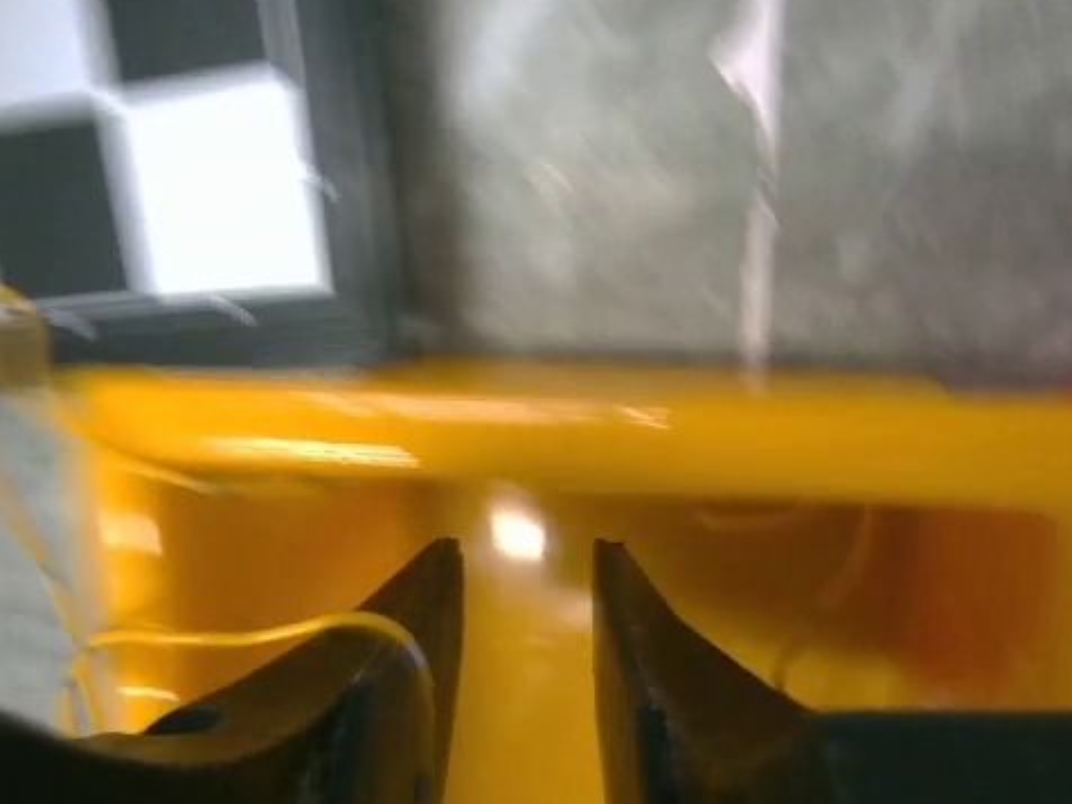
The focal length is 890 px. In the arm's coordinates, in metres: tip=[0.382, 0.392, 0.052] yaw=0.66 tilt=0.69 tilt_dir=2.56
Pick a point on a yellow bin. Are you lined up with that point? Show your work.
Yellow bin: at (721, 456)
Going straight down, the gripper lands at: (569, 509)
Gap right in the image ≈ 0.035 m
Gap up in the image ≈ 0.029 m
Image right, in the arm's axes = (cos(yaw), sin(yaw)) = (cos(0.66), sin(0.66)) = (0.790, 0.613)
Image up, in the arm's axes = (-sin(yaw), cos(yaw)) = (-0.613, 0.790)
Move = gap right * image right + gap up * image up = 0.035 * (0.790, 0.613) + 0.029 * (-0.613, 0.790) = (0.010, 0.044) m
Target = tip + move = (0.382, 0.392) + (0.010, 0.044) = (0.392, 0.436) m
Distance to move = sqrt(0.010^2 + 0.044^2) = 0.045 m
Lined up (within 0.02 m)? 0.045 >= 0.02, so no
